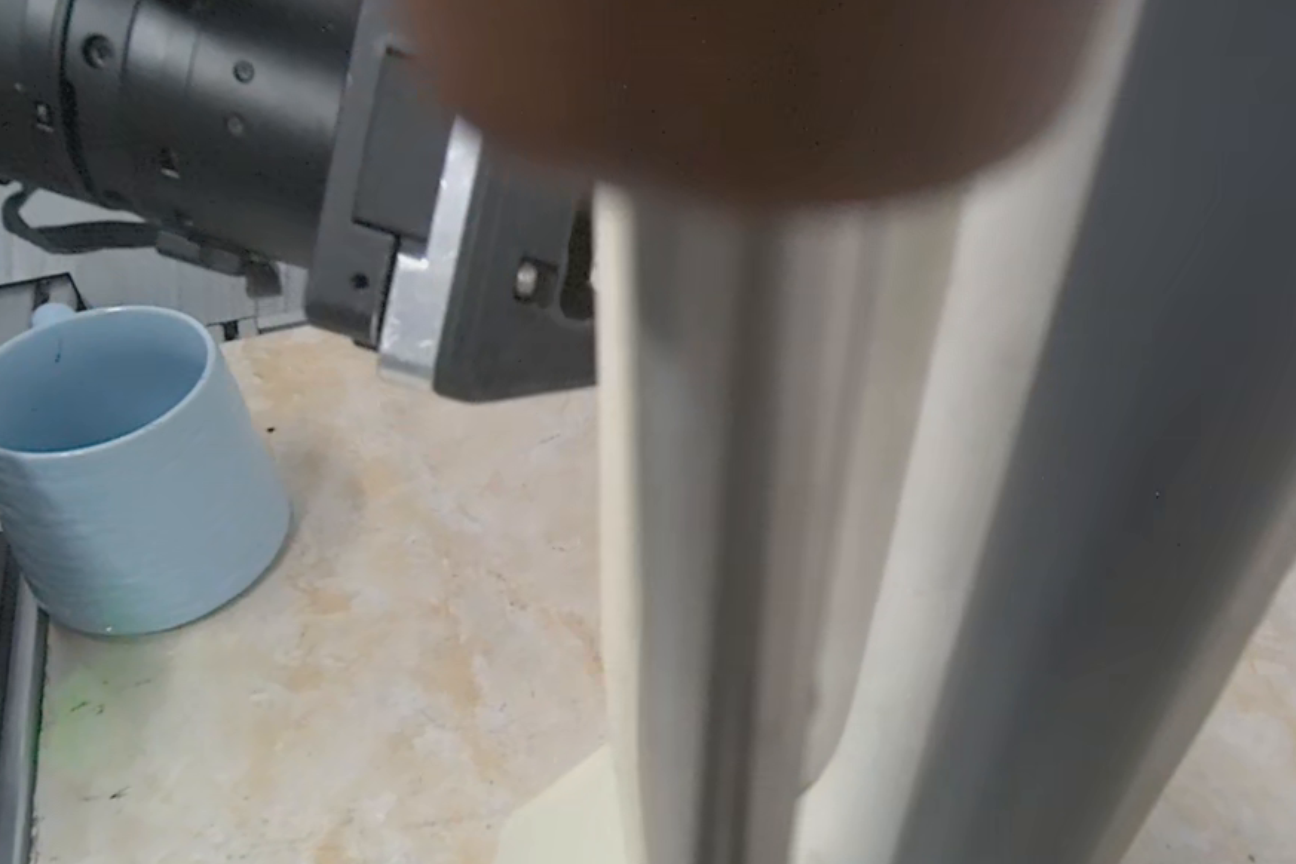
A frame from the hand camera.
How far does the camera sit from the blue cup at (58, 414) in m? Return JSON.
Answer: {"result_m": 0.399}
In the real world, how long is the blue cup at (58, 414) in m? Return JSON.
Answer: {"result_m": 0.127}
